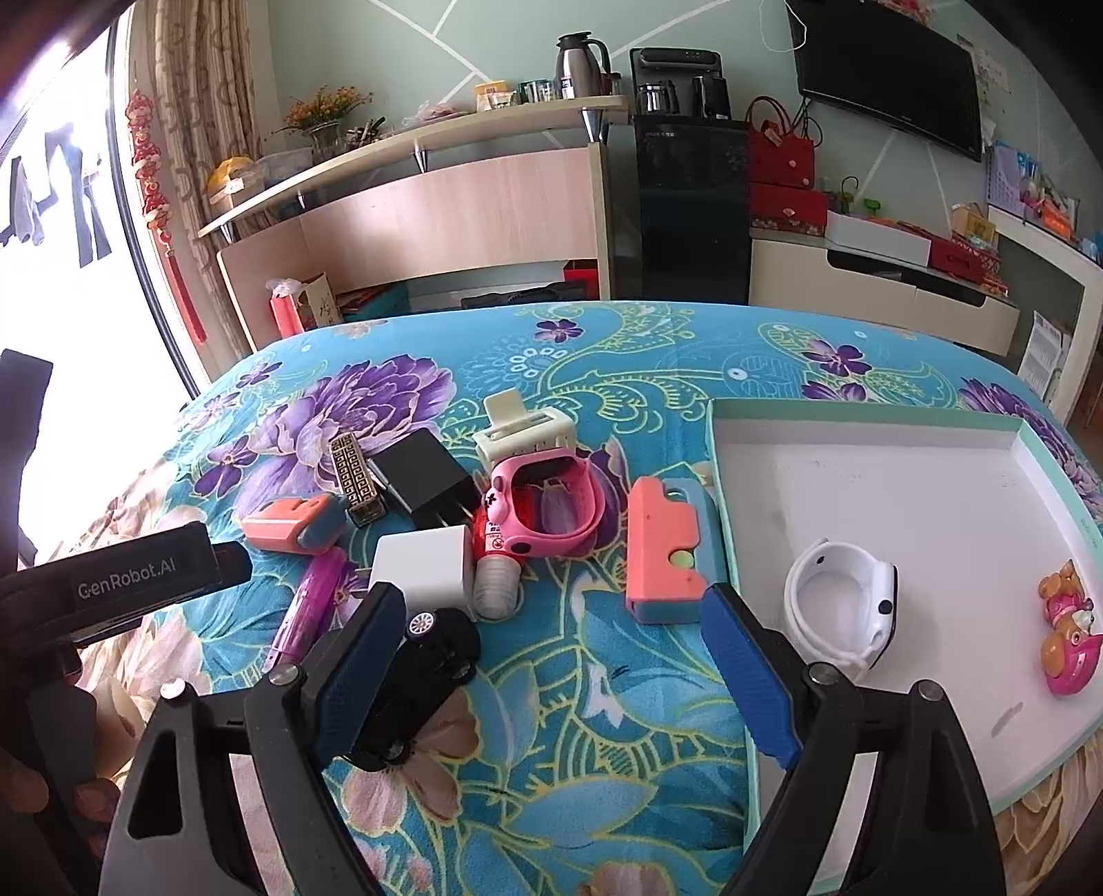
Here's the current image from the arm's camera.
Operator: Tell me which of the black toy car at x=421, y=679 and the white tray at x=862, y=414 is more distant from the lens. Format: JSON
Robot: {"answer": "white tray"}
Operator: Measured side to side, is the orange block at x=666, y=552 larger than 0.045 m? Format: JSON
Robot: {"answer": false}
Operator: I need to know which of the pink watch at x=545, y=507 and the orange block at x=666, y=552 is farther from the camera. Format: JSON
Robot: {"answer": "pink watch"}
Operator: How far is the purple lighter at x=311, y=611 from me, looking through this camera? (Unit: meters) Format: JSON
Robot: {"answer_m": 0.169}
Operator: Which lies at a shorter distance from the camera: the cream clip at x=524, y=431 or the white charger at x=424, y=569? Format: JSON
Robot: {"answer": "white charger"}
